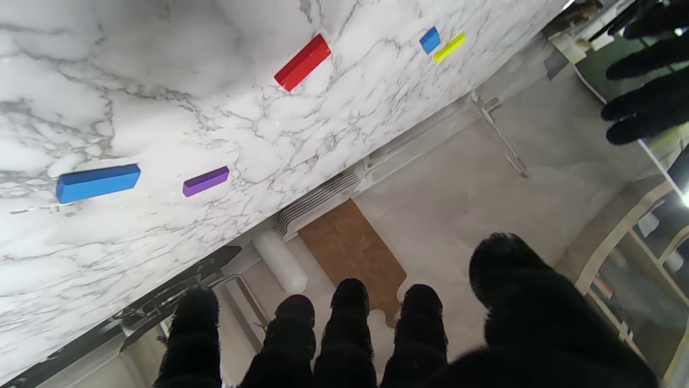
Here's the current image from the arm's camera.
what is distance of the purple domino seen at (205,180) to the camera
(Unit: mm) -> It's roughly 274 mm from the lens.
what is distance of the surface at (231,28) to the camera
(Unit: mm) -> It's roughly 151 mm from the lens.
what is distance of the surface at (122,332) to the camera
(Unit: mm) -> It's roughly 592 mm from the lens.
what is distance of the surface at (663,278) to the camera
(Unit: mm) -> It's roughly 905 mm from the lens.
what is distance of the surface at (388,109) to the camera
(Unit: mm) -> It's roughly 502 mm from the lens.
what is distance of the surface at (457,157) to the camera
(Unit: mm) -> It's roughly 860 mm from the lens.
